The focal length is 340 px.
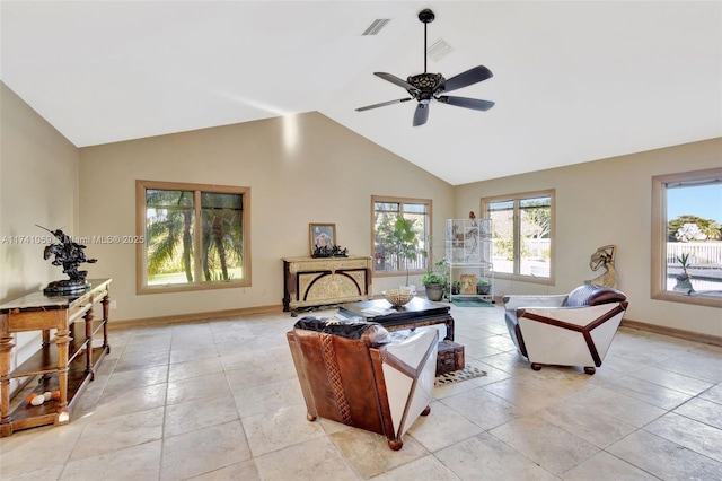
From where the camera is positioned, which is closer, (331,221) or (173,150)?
(173,150)

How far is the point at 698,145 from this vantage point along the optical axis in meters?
4.46

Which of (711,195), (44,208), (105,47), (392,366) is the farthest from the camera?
(711,195)

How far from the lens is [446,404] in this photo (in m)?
2.77

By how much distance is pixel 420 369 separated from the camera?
2273 millimetres

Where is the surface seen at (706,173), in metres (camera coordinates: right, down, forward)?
(4.45, -0.86, 4.40)

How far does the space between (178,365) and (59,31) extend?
10.0 feet

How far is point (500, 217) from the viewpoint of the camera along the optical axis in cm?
729

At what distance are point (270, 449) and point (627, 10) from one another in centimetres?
446

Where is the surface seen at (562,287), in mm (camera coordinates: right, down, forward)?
(3585, 833, 6086)

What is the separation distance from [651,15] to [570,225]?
3.62m

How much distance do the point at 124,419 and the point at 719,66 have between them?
6044 millimetres

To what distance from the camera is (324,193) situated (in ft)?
21.8

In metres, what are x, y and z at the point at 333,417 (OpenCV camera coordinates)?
(-0.20, 1.27, 2.47)

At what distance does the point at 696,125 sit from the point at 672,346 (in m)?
2.71

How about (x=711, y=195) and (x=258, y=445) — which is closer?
(x=258, y=445)

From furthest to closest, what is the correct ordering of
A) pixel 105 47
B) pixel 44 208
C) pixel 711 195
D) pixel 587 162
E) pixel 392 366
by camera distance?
pixel 587 162
pixel 711 195
pixel 44 208
pixel 105 47
pixel 392 366

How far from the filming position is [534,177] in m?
6.52

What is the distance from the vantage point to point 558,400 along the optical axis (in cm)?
285

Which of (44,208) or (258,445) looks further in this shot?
(44,208)

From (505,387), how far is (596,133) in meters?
3.91

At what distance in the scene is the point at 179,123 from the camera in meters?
4.87

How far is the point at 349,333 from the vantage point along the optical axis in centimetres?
216
